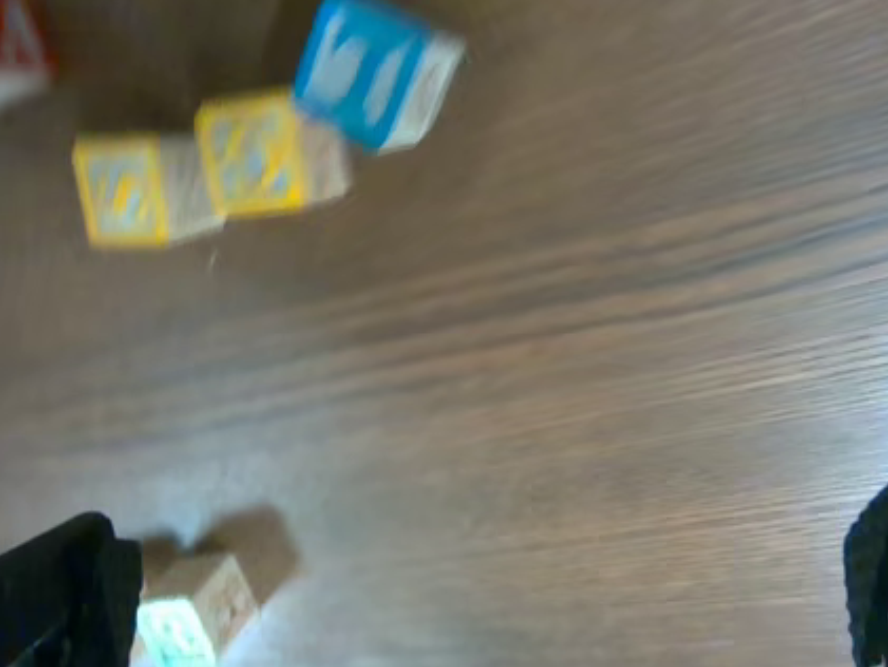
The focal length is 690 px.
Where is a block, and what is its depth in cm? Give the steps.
Position in the image: (376, 66)
Edges: (344, 132), (402, 12)
Span in the image = sqrt((402 - 344)**2 + (132 - 12)**2) = 133 px
Actual span ~ 3.4 cm
Distance = focal length * actual span / span in the image = 690 * 3.4 / 133 = 17.6 cm
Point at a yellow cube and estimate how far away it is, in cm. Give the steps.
Position in the image: (275, 157)
Edges: (263, 94), (284, 212)
Span in the image = sqrt((284 - 263)**2 + (212 - 94)**2) = 120 px
Actual span ~ 3.3 cm
Distance = focal length * actual span / span in the image = 690 * 3.3 / 120 = 19.0 cm
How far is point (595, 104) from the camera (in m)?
0.196
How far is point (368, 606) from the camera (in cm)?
27.0
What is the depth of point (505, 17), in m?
0.196
